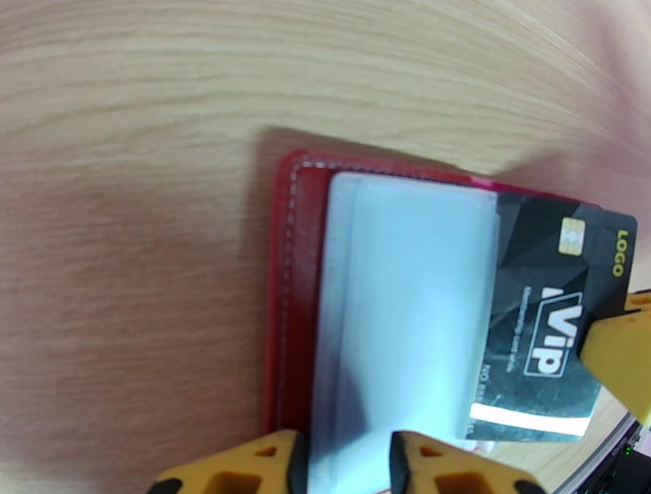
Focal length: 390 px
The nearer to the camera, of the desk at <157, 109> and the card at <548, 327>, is the desk.
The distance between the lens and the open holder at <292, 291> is 8.1 centimetres.
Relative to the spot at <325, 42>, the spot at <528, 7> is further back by 3.1 centimetres.
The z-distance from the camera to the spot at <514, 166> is 11.7 centimetres.
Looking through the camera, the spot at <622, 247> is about 9.6 centimetres away.
